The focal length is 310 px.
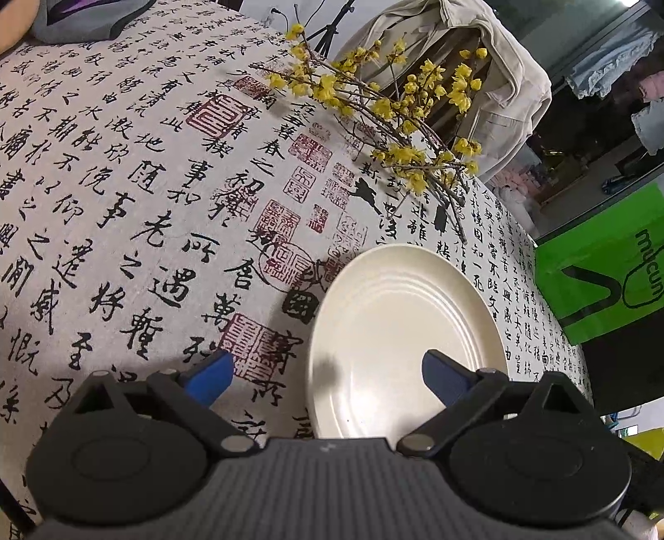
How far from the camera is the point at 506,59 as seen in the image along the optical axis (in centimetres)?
65.2

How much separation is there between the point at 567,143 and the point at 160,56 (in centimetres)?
398.9

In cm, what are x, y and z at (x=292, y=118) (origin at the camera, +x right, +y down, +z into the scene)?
(-3.4, -14.9, 26.5)

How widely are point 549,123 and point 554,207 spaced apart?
3.183ft

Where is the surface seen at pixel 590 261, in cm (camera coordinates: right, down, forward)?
(39.2, -2.3, 34.1)

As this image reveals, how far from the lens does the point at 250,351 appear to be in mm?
169

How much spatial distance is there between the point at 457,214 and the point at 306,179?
188mm

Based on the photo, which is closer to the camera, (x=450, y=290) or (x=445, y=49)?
(x=450, y=290)

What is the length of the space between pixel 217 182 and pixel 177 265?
2.68 inches

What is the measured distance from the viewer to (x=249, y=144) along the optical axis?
22.6 cm

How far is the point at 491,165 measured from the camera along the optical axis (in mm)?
928

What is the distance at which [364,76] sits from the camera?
0.828 m

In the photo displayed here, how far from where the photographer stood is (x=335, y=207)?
0.807ft

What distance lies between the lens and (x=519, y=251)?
425 millimetres

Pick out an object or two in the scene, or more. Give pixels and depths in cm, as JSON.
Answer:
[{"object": "cream plate", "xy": [398, 332], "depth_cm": 22.9}, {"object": "calligraphy-print tablecloth", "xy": [124, 187], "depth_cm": 16.1}]

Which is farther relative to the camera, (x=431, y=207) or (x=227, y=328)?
(x=431, y=207)

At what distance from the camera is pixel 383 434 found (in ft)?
0.621

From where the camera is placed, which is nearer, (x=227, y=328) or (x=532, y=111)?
(x=227, y=328)
